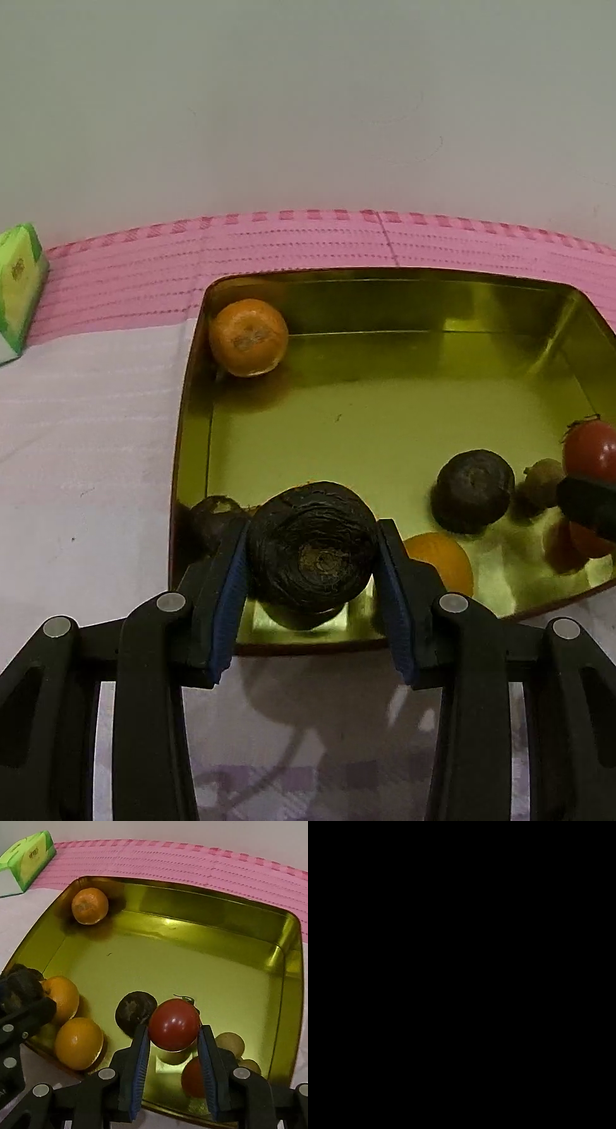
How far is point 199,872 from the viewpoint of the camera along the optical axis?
28.0 centimetres

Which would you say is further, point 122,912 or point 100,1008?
point 122,912

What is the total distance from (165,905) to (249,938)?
0.308 feet

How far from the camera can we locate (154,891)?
0.695 ft

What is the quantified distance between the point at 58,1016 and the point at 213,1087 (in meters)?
0.139

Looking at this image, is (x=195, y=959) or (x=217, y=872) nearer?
(x=195, y=959)

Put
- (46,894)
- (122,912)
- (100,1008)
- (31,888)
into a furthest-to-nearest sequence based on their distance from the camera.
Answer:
(31,888), (46,894), (122,912), (100,1008)

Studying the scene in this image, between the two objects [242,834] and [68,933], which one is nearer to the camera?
[68,933]

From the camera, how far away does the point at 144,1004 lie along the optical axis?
0.534 feet

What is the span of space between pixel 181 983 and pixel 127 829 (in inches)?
12.58

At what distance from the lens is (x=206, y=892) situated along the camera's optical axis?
18.9 cm

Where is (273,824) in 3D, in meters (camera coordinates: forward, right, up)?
(0.233, 0.170, 0.222)

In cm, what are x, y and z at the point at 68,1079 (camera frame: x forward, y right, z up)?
(16.3, -7.4, -8.8)

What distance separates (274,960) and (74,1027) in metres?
0.189

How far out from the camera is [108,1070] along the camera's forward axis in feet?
0.270

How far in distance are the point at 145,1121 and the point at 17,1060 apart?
104 mm

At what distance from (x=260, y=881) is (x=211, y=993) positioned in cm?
18.9

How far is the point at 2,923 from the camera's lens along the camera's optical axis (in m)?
0.290

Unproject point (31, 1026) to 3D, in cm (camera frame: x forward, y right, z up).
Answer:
(12.3, -7.9, -3.2)

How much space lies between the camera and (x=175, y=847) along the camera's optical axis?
1.051 feet

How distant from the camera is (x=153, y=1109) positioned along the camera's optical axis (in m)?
0.106

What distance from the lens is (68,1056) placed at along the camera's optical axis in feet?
0.475

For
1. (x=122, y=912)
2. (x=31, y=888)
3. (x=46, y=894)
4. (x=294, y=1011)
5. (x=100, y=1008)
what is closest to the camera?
(x=294, y=1011)
